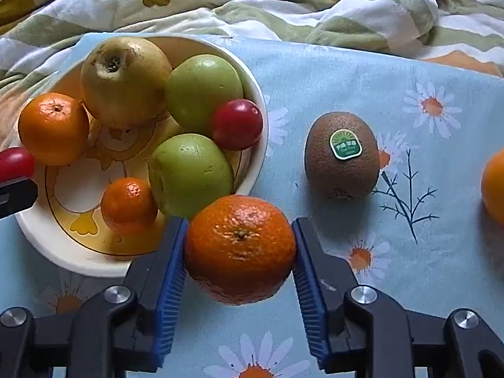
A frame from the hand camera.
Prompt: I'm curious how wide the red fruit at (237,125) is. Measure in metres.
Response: 0.030 m, roughly.

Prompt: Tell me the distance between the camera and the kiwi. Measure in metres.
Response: Looks like 0.206 m.

